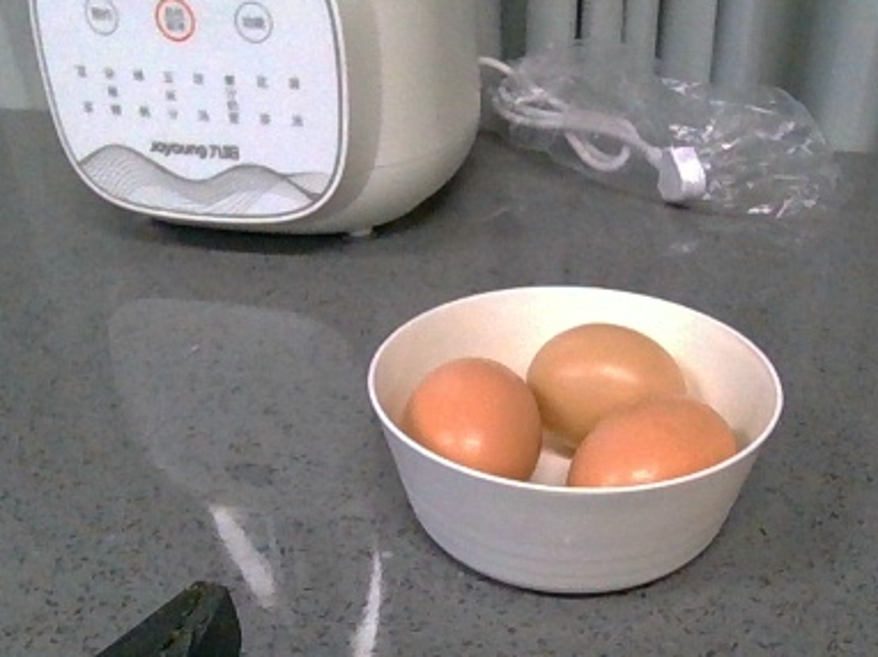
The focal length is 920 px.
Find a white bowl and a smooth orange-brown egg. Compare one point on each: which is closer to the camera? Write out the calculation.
White bowl: pixel (541, 534), depth ≈ 22.7 cm
Smooth orange-brown egg: pixel (596, 370), depth ≈ 27.9 cm
Compare the depths: 22.7 < 27.9
Closer to the camera: white bowl
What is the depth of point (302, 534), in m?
0.271
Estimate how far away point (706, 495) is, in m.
0.230
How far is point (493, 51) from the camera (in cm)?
65.2
